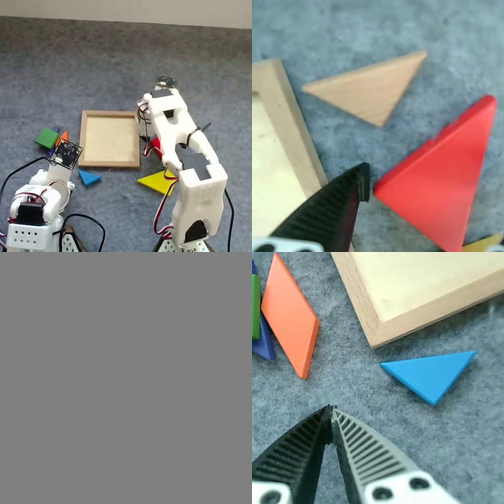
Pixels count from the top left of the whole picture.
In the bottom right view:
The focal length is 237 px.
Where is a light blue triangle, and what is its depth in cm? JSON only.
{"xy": [431, 374], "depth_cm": 11.2}
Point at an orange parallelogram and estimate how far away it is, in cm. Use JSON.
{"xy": [289, 315], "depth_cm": 12.9}
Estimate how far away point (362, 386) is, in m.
0.127
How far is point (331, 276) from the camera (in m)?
0.134
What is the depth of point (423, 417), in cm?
12.0
